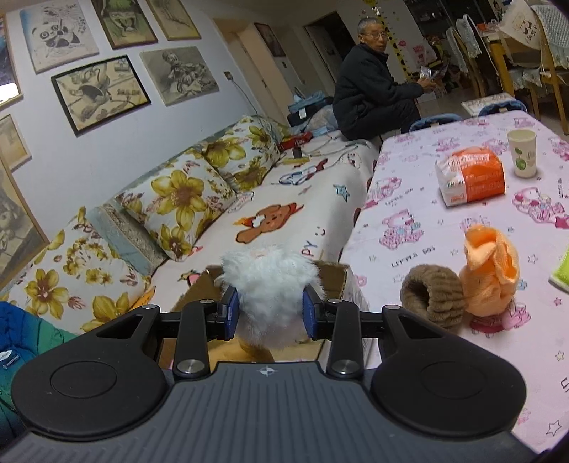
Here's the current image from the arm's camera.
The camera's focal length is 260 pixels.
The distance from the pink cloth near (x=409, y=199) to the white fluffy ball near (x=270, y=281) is 337 mm.
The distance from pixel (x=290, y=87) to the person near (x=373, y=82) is 1760 mm.
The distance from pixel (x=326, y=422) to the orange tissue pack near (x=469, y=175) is 345 mm.
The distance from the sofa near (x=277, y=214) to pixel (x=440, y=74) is 3238 mm.
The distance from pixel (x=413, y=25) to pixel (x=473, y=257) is 3828 mm.
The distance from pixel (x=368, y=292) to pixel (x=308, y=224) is 427 mm.
